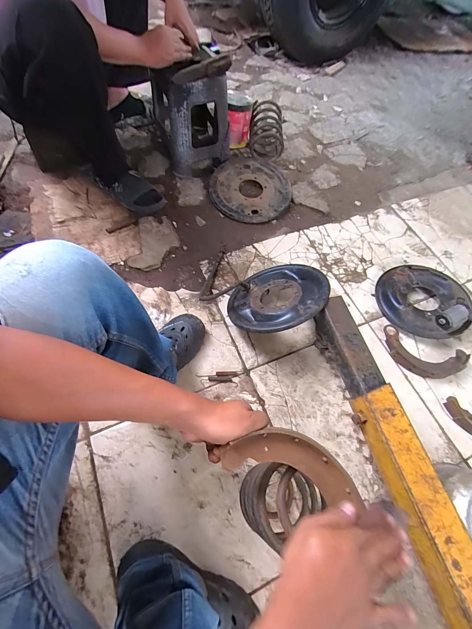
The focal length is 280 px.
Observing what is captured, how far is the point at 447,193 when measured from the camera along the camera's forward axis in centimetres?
113.4

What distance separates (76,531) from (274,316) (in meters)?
0.615

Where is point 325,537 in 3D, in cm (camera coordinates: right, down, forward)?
(9.4, 23.4, 29.3)

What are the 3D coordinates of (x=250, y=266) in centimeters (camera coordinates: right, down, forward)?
(4.9, -15.6, 91.9)

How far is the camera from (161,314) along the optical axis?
805 millimetres

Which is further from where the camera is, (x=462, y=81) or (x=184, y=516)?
(x=462, y=81)

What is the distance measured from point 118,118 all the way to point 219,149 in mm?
470

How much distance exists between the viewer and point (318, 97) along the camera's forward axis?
1407mm

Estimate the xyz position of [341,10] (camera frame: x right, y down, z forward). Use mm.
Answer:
(515, -1480, 1356)

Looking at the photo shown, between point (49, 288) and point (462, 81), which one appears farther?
point (462, 81)

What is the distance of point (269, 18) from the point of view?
135.9 centimetres

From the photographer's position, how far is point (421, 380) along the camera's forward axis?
761 millimetres

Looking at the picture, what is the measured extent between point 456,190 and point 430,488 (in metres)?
1.180

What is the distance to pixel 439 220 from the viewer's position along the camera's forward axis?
1.054 metres

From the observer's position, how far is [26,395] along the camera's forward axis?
0.815ft

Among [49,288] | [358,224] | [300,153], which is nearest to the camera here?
[49,288]

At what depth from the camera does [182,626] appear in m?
0.365

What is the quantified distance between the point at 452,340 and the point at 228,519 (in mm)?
773

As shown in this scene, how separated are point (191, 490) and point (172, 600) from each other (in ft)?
0.705

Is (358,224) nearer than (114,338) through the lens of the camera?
No

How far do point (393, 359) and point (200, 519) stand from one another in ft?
2.071

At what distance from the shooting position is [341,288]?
896 mm

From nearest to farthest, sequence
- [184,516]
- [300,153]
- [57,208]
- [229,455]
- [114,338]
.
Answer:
1. [229,455]
2. [114,338]
3. [184,516]
4. [57,208]
5. [300,153]
